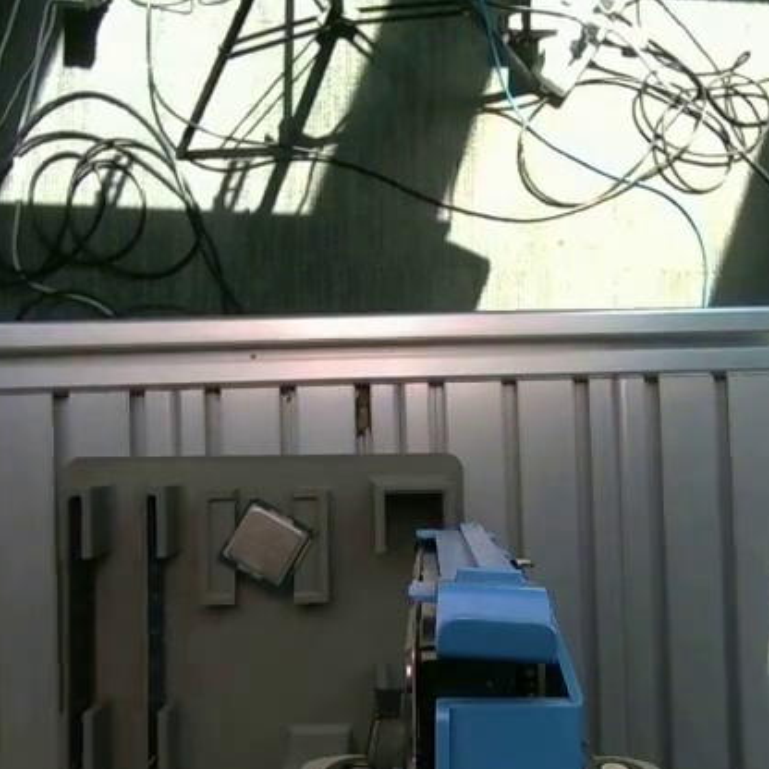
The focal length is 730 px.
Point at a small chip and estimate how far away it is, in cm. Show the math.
Pixel: (268, 542)
Edge pixels: (249, 574), (284, 515)
Size in pixels = sqrt((284 - 249)^2 + (574 - 515)^2) = 69 px
True size ≈ 3.4 cm
Depth = focal length * true size / size in pixels = 730 * 3.4 / 69 = 36.0 cm
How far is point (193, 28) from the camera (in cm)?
123.0
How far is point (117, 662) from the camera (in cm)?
37.1
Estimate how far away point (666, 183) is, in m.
1.290
